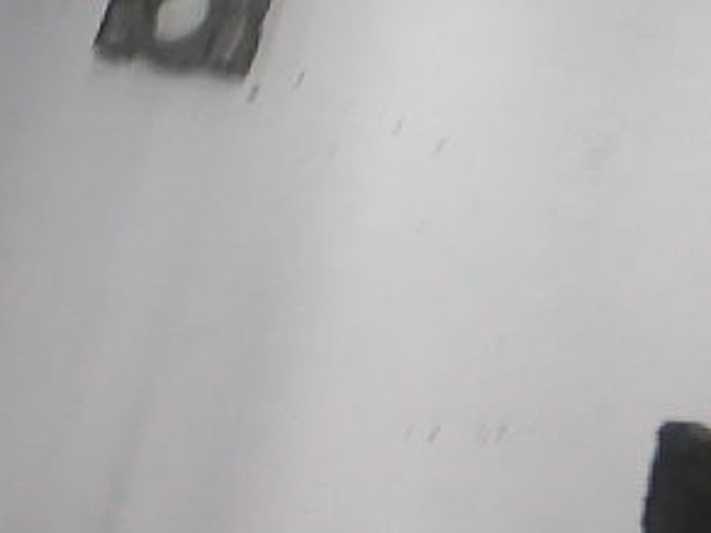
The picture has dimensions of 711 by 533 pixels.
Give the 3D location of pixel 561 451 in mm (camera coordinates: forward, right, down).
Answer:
(297, 50, 45)

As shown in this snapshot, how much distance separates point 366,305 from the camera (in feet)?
1.065

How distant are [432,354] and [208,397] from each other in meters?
0.064

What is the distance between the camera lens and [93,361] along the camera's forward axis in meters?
0.342

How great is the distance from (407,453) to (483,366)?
0.097 feet

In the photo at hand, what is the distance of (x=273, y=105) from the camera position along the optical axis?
1.167 ft

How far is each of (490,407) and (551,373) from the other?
0.69 inches

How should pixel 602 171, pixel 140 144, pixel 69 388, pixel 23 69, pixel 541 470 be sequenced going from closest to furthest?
pixel 541 470 < pixel 602 171 < pixel 69 388 < pixel 140 144 < pixel 23 69

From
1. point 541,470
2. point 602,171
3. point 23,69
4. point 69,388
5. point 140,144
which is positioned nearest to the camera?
point 541,470

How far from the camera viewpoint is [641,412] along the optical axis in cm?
29.5

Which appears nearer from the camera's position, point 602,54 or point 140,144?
point 602,54

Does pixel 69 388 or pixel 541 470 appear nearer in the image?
pixel 541 470

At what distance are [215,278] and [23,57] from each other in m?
0.113

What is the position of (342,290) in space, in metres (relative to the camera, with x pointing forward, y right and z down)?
(0.328, -0.004, 0.007)

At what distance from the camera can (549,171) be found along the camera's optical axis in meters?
0.323

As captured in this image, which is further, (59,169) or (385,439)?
(59,169)

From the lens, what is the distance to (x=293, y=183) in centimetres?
34.4

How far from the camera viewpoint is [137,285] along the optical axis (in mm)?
347

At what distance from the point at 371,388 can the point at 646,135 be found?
0.323 feet

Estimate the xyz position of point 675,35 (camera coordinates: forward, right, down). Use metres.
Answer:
(0.327, 0.086, -0.062)

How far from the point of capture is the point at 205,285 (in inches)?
13.41

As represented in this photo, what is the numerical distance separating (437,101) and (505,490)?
0.366 feet

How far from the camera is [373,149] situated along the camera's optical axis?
1.118 feet
